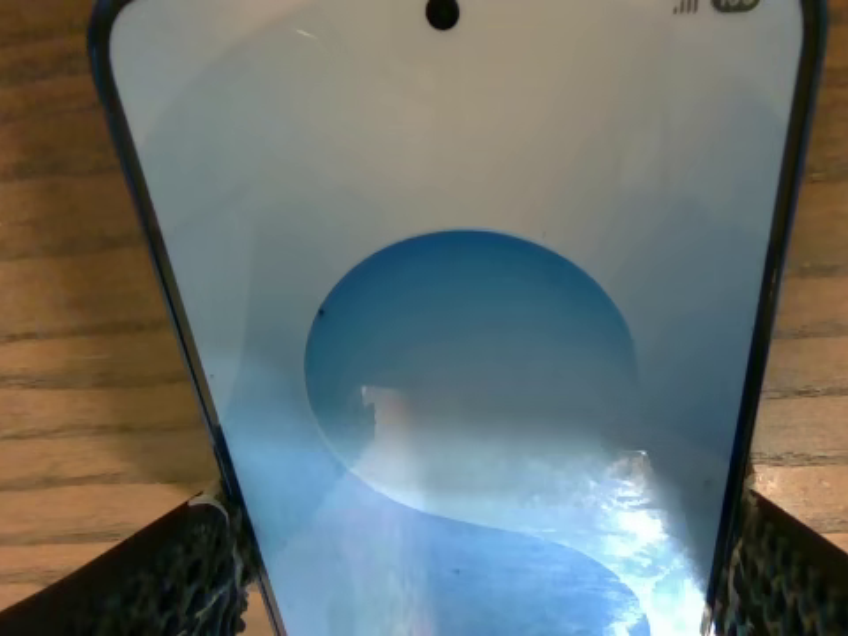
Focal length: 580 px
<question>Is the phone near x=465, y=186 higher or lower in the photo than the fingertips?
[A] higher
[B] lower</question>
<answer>[A]</answer>
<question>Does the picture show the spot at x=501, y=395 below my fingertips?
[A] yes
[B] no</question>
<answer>[B]</answer>
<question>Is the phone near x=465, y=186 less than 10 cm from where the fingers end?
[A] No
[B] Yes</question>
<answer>[B]</answer>
